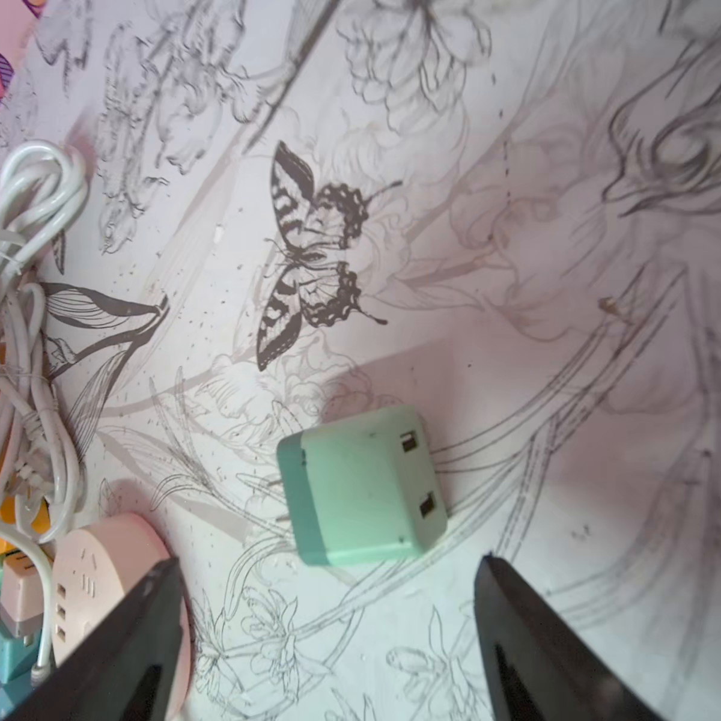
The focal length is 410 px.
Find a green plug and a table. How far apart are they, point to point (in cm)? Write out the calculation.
Green plug: at (360, 488), depth ≈ 11.9 cm
Table: at (636, 437), depth ≈ 10.2 cm
Offset in the image plane ≈ 7.0 cm
Depth offset = 11.9 − 10.2 = 1.7 cm
Straight-line distance = √(offset in the image plane² + depth offset²) = √(7.0² + 1.7²) = 7.2 cm
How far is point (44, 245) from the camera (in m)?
0.314
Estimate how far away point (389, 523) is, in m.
0.113
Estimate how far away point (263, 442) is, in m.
0.181
